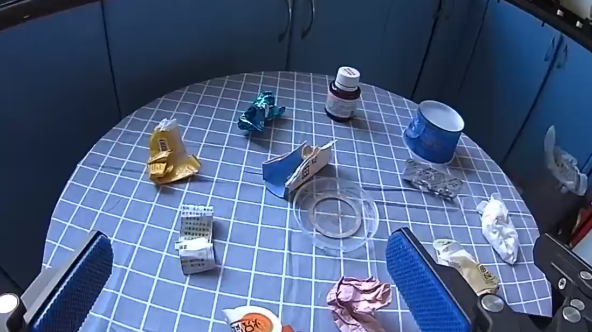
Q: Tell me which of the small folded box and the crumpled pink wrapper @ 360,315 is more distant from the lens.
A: small folded box
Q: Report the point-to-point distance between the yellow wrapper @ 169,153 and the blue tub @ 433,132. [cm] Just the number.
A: 32.6
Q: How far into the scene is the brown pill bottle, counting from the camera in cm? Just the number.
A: 42.9
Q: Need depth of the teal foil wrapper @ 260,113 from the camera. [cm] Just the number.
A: 40.9
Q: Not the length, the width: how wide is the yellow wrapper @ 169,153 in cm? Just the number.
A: 4.9
